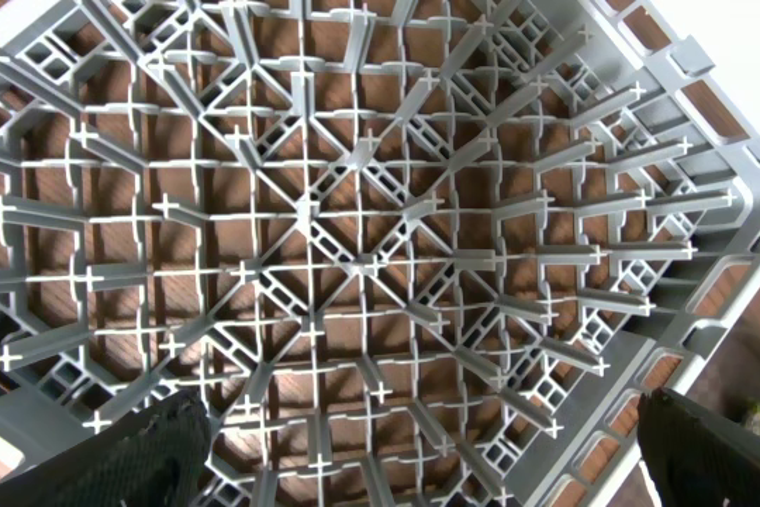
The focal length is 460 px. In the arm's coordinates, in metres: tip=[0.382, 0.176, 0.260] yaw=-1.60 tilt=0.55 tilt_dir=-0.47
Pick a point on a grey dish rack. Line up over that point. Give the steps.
Grey dish rack: at (386, 211)
Spot straight below the gripper: (329, 309)
Offset right in the image ≈ 0.042 m
Offset up in the image ≈ 0.076 m
Image right, in the arm's axes = (cos(yaw), sin(yaw)) = (cos(-1.60), sin(-1.60)) = (-0.029, -1.000)
Image up, in the arm's axes = (-sin(yaw), cos(yaw)) = (1.000, -0.029)
Move = offset right × image right + offset up × image up = 0.042 × (-0.029, -1.000) + 0.076 × (1.000, -0.029) = (0.075, -0.044) m
New position = tip + move = (0.382, 0.176) + (0.075, -0.044) = (0.457, 0.132) m
Distance to move = √(0.075² + (-0.044)²) = 0.087 m
Lined up before moving (within 0.02 m)? 0.087 ≥ 0.02, so no
